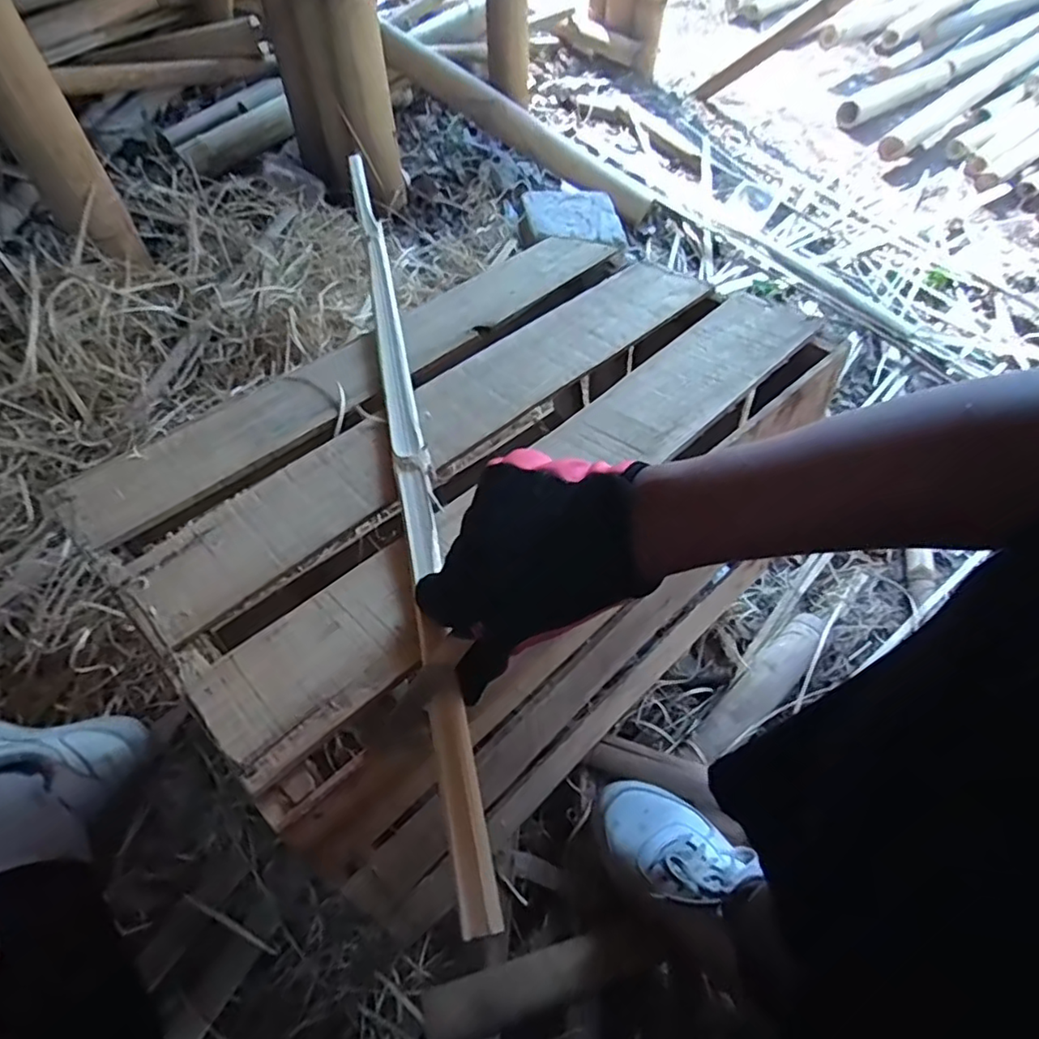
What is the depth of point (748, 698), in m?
0.78
